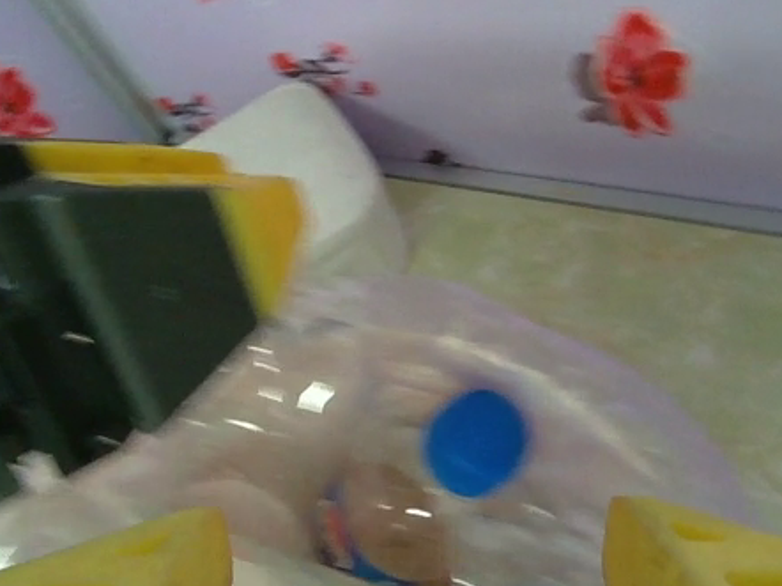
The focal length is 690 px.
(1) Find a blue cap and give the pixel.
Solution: (x=471, y=441)
